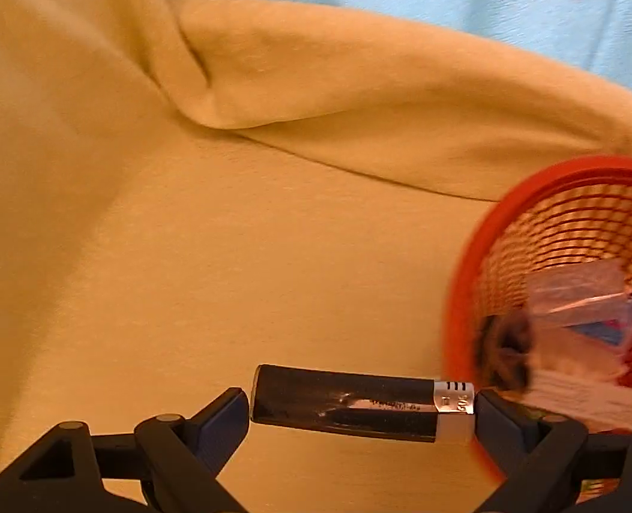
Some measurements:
> Camera-to-black tube @ 362,402 range? Use centimetres. Digits only.
13.7
> What's the z-distance of pixel 542,27 from the camera? Use centimetres. Digits only.
39.0
> Pixel 348,222 — depth? Use centimetres. Digits only.
43.9
> Checking: how far is pixel 166,56 from my camera right now? Use centimetres. Digits only.
42.2
> how far away is pixel 618,494 from the camera in this shot
Use centimetres. Digits only.
5.4
> Would pixel 219,298 be farther from the viewpoint than pixel 412,408? (yes/no)
Yes
> From this vantage point, how far off is pixel 349,0? Use centimetres. Digits only.
44.6
> How far does pixel 542,27 sit from the black tube @ 362,402? Use centimetres. Digits only.
44.9
